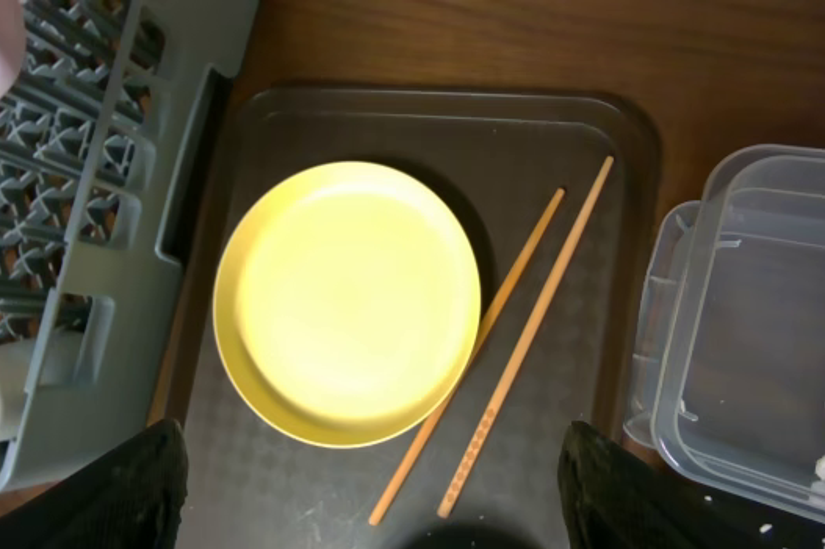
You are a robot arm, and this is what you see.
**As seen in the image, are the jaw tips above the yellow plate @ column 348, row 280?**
no

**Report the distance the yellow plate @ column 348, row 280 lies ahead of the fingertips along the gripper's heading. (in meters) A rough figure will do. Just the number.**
0.24

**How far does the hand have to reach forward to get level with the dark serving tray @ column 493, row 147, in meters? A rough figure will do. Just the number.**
0.26

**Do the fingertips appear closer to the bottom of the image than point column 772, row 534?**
no

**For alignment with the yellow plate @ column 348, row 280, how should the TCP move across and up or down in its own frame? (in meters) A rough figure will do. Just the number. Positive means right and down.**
(-0.01, 0.07)

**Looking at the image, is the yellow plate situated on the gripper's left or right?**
left

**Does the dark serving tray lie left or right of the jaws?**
right

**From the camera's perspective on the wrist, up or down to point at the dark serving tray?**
up

